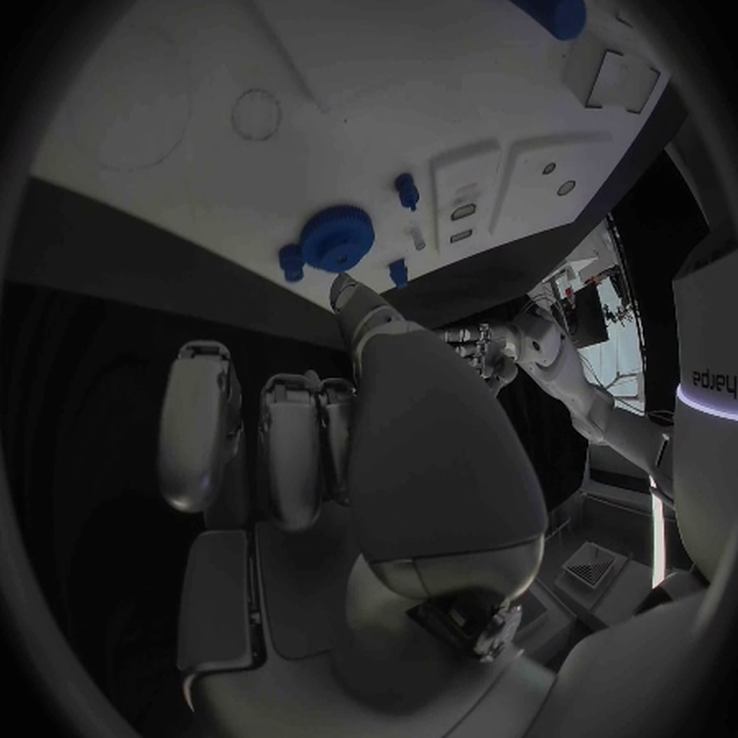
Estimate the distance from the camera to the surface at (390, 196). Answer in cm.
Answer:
14.7cm
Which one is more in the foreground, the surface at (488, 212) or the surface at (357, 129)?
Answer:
the surface at (357, 129)
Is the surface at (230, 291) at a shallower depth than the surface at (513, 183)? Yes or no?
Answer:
no
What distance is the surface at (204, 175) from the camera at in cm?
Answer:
8.1cm
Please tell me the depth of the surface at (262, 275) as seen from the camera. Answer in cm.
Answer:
18.6cm
